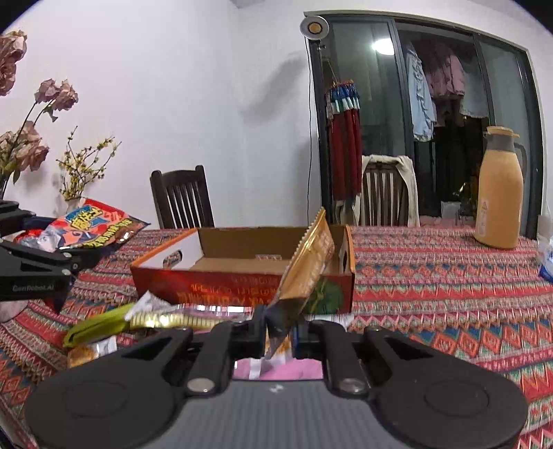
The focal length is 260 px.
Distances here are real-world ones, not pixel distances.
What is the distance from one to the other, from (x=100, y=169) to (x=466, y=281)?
2.965 feet

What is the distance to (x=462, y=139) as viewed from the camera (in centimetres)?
275.5

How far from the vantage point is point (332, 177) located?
160.6 centimetres

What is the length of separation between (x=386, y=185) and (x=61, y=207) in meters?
1.73

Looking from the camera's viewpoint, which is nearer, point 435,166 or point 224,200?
point 224,200

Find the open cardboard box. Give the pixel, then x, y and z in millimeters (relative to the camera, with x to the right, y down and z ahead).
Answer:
(242, 276), at (-42, 33, 307)

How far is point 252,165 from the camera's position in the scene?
1.98 metres

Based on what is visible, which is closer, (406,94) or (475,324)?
(475,324)

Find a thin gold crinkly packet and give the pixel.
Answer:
(306,263)

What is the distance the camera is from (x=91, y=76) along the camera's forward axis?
0.55 meters

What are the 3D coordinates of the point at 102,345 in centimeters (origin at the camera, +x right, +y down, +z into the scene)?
(-22.2, 12.2, 25.4)

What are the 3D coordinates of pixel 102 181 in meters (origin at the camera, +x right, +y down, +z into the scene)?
(-0.610, -0.238, 0.724)

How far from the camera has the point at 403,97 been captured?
5.469 ft

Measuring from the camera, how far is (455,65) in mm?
1658

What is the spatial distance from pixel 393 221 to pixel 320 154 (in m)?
0.74

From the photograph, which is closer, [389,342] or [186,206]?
[389,342]

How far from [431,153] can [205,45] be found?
309.1cm

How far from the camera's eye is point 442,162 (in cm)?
295.2

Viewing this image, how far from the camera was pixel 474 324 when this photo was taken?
25.2 centimetres
